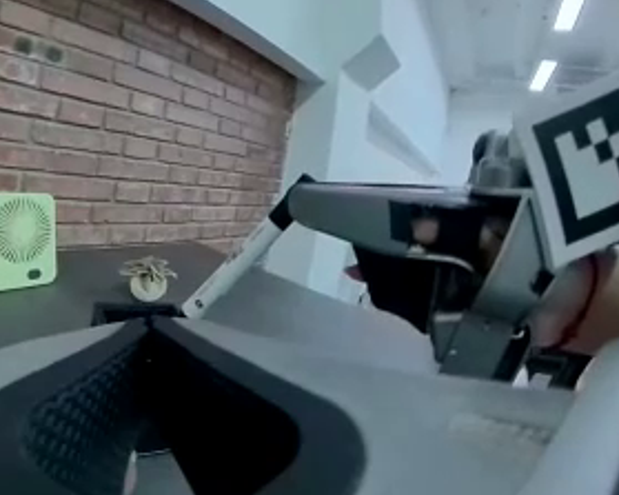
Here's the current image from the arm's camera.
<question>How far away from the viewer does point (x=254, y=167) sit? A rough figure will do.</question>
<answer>Approx. 125 centimeters.</answer>
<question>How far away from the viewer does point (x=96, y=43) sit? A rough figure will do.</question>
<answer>Approx. 54 centimeters.</answer>
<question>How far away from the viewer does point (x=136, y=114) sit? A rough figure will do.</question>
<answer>Approx. 71 centimeters.</answer>
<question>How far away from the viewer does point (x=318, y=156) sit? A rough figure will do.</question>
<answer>Approx. 140 centimeters.</answer>
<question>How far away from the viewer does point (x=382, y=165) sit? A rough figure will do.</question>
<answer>Approx. 296 centimeters.</answer>
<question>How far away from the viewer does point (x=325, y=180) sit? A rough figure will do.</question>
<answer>Approx. 140 centimeters.</answer>
